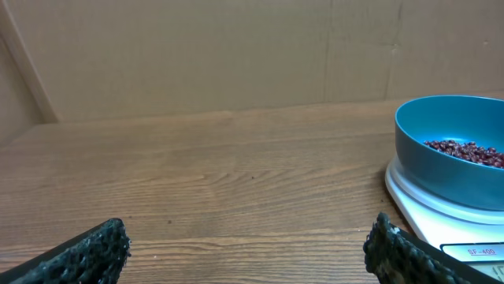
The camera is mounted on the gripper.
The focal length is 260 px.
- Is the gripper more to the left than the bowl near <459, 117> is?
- Yes
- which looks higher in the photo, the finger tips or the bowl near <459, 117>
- The bowl near <459, 117>
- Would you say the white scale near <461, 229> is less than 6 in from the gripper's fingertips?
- No
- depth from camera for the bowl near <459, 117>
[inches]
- 13.4 in
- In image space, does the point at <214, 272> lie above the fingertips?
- No
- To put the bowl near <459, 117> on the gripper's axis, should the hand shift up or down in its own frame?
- Down
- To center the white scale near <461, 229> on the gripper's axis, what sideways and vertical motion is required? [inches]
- 8.2 in right, 4.6 in down
